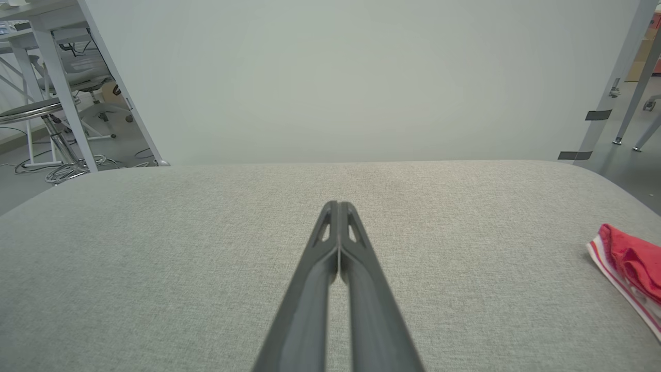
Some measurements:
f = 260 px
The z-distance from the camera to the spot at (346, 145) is 68.1 centimeters.
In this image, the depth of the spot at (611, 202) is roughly 31.5 centimeters.
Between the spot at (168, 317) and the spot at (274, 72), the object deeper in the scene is the spot at (274, 72).
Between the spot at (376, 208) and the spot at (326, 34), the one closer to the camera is the spot at (376, 208).
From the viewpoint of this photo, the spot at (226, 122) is 73.1 centimeters away.
